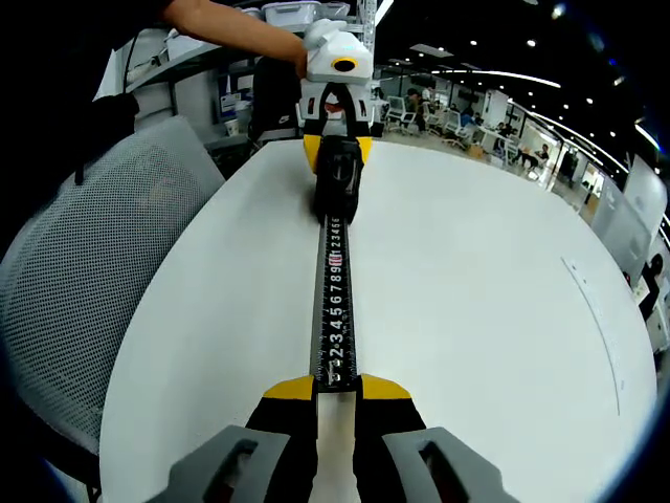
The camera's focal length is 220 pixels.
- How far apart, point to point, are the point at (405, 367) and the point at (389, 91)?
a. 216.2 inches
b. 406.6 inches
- a
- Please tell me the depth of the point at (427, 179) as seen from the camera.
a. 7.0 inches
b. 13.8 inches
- b
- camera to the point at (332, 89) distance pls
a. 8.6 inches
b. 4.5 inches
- a
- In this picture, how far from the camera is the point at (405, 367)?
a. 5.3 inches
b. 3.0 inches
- a
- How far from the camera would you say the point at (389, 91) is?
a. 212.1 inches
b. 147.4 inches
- b
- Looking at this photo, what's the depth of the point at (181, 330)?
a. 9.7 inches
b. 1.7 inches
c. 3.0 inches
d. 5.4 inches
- d
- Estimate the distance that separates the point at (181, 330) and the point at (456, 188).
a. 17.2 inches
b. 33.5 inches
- a
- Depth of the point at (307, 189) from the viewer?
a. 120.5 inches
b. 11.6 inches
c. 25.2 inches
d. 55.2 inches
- b
